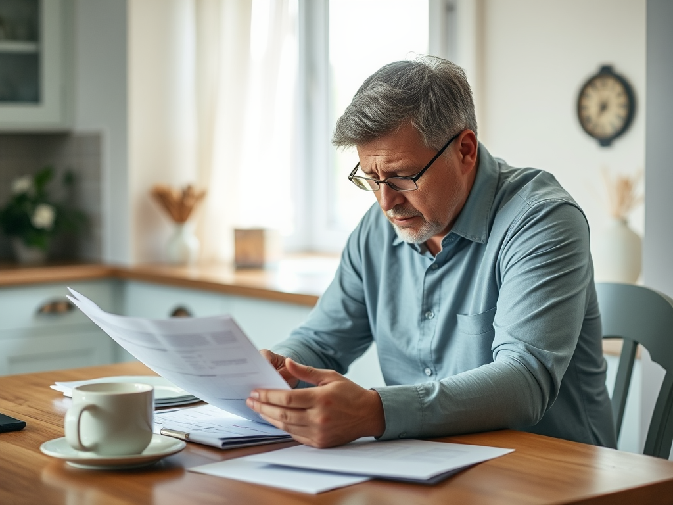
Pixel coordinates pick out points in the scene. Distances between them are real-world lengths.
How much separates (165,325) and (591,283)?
0.86 metres

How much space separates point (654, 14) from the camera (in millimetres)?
1919

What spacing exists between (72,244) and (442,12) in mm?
1847

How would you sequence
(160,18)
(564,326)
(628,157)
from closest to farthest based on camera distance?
(564,326), (628,157), (160,18)

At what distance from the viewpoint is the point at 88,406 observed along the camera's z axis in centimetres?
106

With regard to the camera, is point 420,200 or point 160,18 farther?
point 160,18

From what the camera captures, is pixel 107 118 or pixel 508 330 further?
pixel 107 118

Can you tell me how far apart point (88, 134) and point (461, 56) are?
1544 mm

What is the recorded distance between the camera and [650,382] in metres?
1.95

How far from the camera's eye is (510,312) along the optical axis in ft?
4.66

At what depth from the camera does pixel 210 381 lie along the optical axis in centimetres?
120

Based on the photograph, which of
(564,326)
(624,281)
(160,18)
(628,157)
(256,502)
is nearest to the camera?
(256,502)

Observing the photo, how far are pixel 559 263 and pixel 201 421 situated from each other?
0.63 meters

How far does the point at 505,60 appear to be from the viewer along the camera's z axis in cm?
298

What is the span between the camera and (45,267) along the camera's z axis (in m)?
3.34

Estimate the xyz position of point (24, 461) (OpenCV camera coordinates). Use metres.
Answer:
(-0.40, 0.27, 1.12)

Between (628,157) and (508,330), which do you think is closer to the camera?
(508,330)

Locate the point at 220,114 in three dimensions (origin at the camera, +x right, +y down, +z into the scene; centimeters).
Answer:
(-44, -53, 336)

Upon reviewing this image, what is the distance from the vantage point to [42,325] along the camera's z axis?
317 centimetres

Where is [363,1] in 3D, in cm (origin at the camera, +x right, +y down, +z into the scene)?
(10, -97, 341)

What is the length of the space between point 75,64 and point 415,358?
2.44 meters

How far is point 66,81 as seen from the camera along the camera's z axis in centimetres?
360

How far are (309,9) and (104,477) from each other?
9.62 feet
